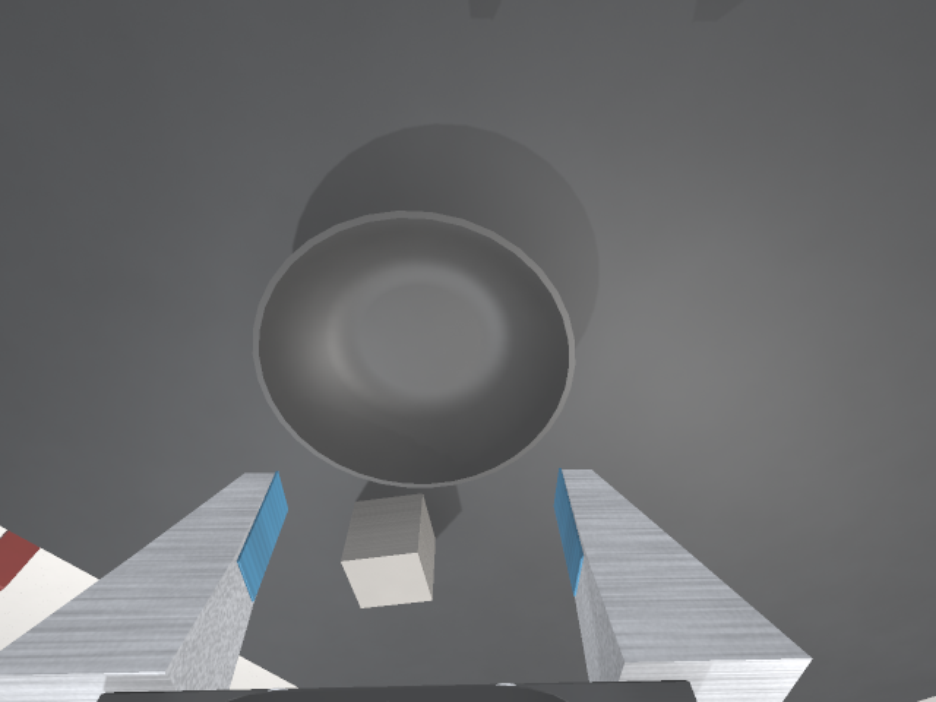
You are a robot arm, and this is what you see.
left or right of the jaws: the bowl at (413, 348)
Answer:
I'm going with left.
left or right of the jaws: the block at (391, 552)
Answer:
I'm going with left.
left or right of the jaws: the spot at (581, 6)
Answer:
I'm going with right.
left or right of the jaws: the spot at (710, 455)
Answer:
I'm going with right.
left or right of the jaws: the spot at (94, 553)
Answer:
I'm going with left.
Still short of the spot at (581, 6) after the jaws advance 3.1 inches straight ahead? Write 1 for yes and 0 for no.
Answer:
1
